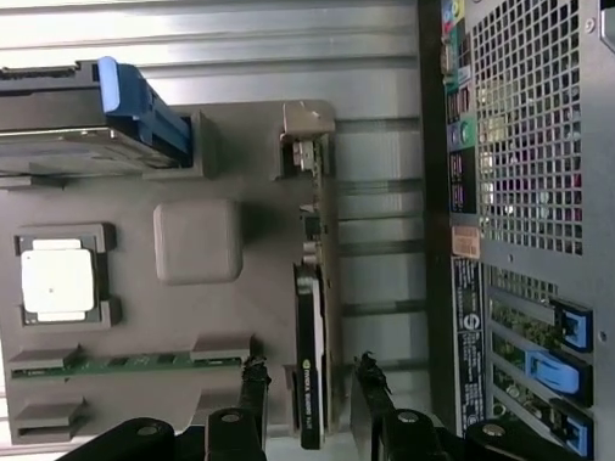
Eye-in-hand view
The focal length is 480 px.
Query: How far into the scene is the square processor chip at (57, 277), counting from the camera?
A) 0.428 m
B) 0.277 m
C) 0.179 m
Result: B
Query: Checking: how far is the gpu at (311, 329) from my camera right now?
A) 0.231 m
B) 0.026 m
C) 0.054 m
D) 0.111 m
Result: A
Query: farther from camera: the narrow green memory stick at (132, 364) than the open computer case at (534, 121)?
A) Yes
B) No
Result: A
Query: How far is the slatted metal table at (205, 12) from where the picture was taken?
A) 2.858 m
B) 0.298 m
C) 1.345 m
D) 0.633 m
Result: B
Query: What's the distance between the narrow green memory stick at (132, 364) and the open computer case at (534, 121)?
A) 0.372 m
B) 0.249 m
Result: B
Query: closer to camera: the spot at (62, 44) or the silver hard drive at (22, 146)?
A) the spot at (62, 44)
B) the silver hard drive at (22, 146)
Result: B
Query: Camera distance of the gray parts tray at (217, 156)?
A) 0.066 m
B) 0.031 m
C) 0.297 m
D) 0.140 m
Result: C
